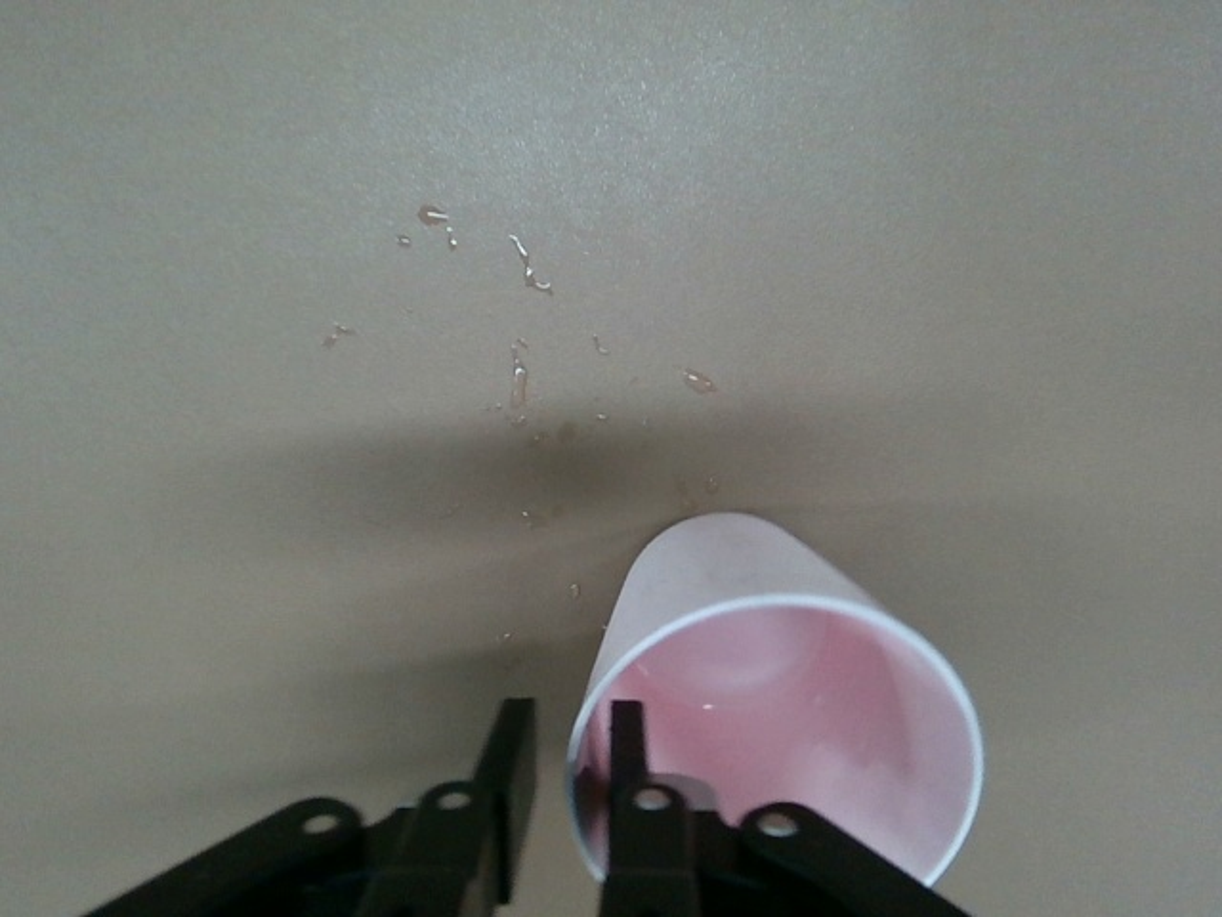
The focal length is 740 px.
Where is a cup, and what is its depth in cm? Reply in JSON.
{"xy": [783, 688], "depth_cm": 20.3}
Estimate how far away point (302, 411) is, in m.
0.19
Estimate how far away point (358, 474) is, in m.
0.19
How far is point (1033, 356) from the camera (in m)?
0.19
